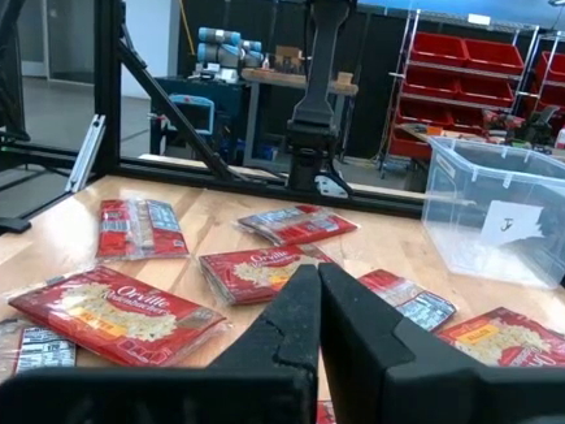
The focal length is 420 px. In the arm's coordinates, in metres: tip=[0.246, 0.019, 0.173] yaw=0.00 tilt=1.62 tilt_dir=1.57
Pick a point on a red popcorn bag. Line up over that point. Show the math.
Red popcorn bag: at (122, 318)
Spot straight below the gripper: below the picture
Error right in the picture: about -0.119 m
Error up in the picture: about 0.211 m
Picture right, in the arm's axes = (cos(yaw), sin(yaw)) = (cos(0.00), sin(0.00)) = (1.000, 0.000)
Picture up, in the arm's axes = (-sin(yaw), cos(yaw)) = (0.000, 1.000)
Move = error right * picture right + error up * picture up = -0.119 * (1.000, 0.000) + 0.211 * (0.000, 1.000) = (-0.119, 0.211) m
New position = tip + move = (0.246, 0.019) + (-0.119, 0.211) = (0.127, 0.230) m
Length of the move = sqrt((-0.119)^2 + 0.211^2) = 0.242 m
Already lined up (within 0.02 m)? 0.242 >= 0.02, so no
